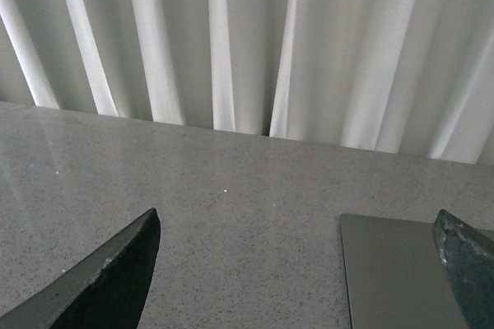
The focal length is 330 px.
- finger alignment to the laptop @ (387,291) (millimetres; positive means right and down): +144, +278
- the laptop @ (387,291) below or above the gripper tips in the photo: below
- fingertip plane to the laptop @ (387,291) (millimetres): 183
